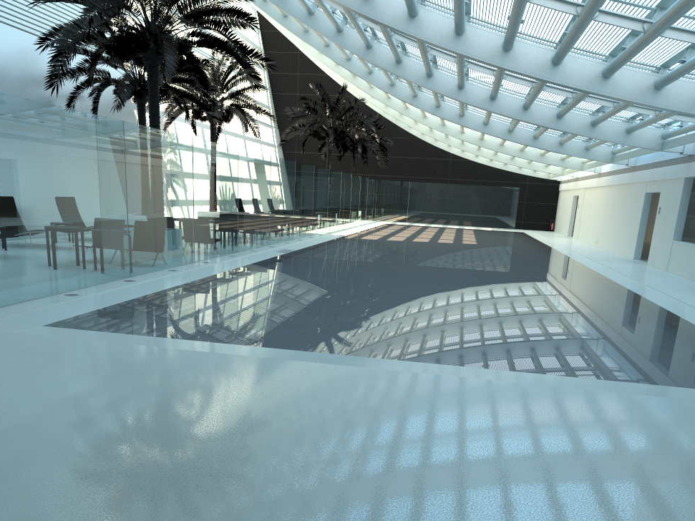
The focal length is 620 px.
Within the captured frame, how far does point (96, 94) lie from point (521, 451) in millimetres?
18273

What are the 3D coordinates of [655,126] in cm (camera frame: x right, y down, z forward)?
(846, -361, 1806)

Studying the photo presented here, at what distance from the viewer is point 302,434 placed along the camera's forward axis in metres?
4.33

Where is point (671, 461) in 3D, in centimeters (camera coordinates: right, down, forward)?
(226, 139, 416)

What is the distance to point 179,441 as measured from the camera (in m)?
4.08

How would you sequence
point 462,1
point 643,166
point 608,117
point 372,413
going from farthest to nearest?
point 643,166 → point 608,117 → point 462,1 → point 372,413

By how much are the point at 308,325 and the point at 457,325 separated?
2.18 meters

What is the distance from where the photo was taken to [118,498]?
3252 mm

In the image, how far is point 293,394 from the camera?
5217 mm

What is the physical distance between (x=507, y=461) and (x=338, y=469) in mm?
1163

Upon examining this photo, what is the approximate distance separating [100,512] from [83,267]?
7601 mm

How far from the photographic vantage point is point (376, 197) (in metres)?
43.1

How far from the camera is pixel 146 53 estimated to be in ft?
47.3

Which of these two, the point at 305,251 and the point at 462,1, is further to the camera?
the point at 305,251

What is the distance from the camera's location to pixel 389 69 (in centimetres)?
1912

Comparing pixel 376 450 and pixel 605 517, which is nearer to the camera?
pixel 605 517

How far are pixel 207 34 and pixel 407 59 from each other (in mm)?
6229

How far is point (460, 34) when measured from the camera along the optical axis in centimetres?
1285

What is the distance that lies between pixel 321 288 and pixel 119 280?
11.7 feet

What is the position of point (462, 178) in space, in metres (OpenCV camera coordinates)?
(7.64, -5.34, 43.29)

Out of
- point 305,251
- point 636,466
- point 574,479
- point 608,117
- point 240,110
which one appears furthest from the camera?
point 240,110

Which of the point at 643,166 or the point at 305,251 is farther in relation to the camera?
the point at 643,166

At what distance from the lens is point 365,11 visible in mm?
13127
